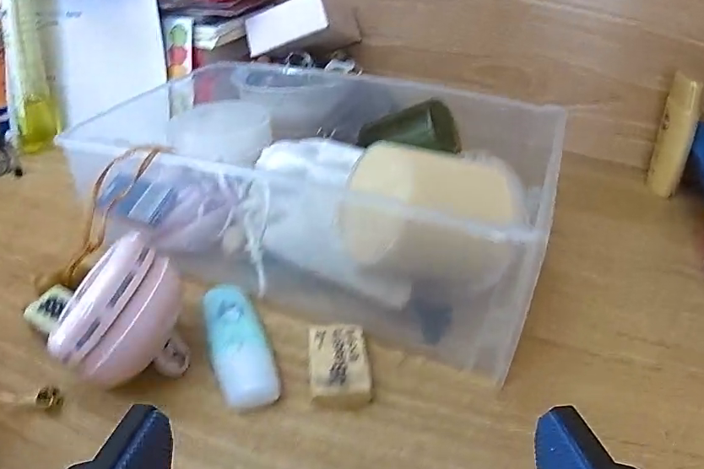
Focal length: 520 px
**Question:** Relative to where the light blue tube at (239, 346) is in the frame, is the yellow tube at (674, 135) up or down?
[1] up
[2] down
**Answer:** 1

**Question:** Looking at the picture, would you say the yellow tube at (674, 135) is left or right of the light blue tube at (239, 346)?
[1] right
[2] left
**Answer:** 1

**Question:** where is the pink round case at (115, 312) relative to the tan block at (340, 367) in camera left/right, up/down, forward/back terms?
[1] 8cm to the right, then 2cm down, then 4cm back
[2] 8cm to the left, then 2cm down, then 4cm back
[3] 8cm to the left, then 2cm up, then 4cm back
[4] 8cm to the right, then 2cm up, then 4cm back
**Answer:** 3

